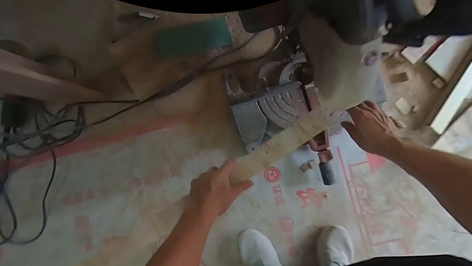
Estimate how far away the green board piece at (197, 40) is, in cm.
70.7
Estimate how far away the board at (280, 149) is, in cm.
48.7
